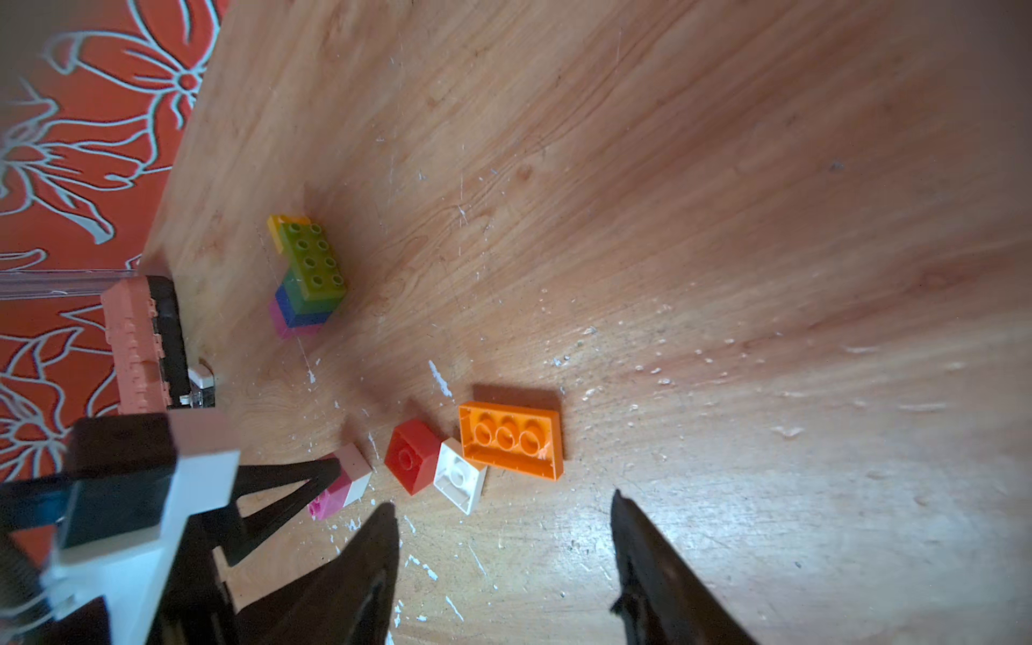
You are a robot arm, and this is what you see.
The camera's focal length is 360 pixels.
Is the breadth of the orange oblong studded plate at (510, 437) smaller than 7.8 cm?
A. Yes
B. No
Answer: A.
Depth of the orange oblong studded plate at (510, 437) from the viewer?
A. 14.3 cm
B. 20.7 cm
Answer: B.
